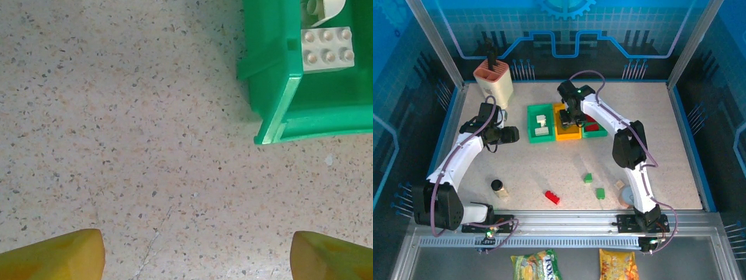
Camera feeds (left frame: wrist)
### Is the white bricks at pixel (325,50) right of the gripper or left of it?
right

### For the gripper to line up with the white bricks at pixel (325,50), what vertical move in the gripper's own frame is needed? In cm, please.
2.7 cm up

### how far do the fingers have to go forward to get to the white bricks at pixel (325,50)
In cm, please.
approx. 17.1 cm

